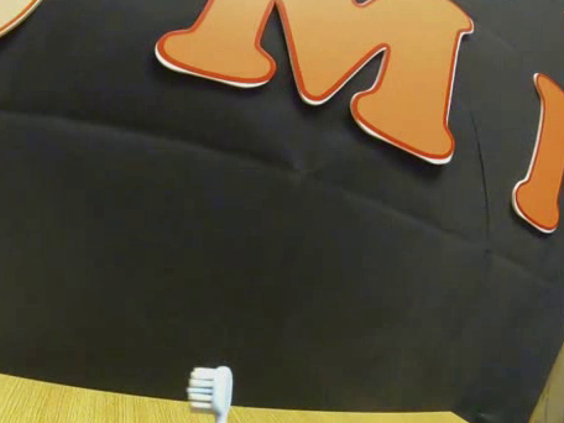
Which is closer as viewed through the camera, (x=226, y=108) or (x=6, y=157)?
(x=6, y=157)

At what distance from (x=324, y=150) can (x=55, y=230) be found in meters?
0.312

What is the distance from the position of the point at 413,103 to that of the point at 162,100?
1.033ft

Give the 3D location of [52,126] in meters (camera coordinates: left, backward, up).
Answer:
(0.220, -0.345, 0.111)

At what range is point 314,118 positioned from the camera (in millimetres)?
454

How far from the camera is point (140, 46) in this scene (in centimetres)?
37.2

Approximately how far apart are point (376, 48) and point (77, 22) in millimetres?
349

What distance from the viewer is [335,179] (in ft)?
1.542

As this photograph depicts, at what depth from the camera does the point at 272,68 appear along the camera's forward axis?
42.5cm

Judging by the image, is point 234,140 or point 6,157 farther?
point 234,140

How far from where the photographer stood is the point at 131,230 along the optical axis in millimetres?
382

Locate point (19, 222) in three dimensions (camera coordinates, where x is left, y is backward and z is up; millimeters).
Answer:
(259, -335, 2)

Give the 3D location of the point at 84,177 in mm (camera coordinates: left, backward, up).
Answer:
(191, -360, 47)

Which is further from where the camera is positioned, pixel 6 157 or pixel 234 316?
pixel 234 316

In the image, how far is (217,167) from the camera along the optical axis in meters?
0.414

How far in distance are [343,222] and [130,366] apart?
317mm

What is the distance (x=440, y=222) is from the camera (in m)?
0.555

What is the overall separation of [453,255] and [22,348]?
59.5 centimetres

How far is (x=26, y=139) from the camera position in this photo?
334mm

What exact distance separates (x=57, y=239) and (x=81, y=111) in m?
0.152

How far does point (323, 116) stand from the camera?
18.02 inches
